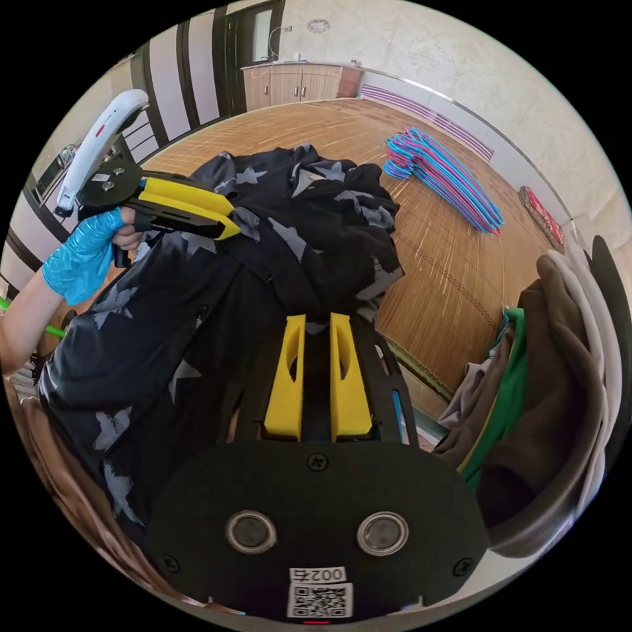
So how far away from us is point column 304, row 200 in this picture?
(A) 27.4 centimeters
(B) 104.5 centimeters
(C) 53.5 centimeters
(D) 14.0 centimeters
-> (A)
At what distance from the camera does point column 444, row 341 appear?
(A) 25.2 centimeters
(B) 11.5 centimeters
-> (A)
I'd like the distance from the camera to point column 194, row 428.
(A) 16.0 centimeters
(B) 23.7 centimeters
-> (A)
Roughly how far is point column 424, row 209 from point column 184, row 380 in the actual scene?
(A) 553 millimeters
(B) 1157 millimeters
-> (A)
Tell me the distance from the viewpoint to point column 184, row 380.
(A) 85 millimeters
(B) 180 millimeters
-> (B)
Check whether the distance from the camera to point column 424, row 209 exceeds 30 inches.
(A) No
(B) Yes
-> (A)
